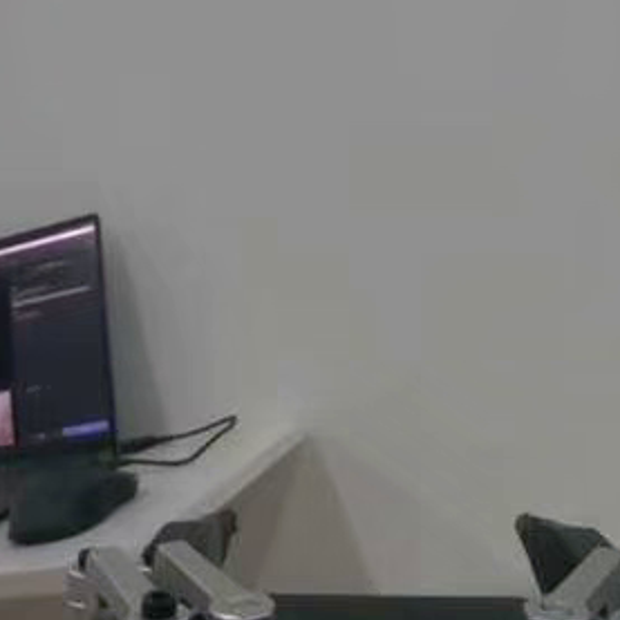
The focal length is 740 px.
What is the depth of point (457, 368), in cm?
70.3
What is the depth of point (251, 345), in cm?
75.0
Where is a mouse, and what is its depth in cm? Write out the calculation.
Position in the image: (68, 500)
Edge pixels: (13, 509), (122, 504)
Apparent size = √((122 − 13)² + (509 − 504)²) = 109 px
Actual size ≈ 7.2 cm
Distance = focal length × actual size / apparent size = 740 × 7.2 / 109 = 48.9 cm
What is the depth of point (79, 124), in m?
0.771
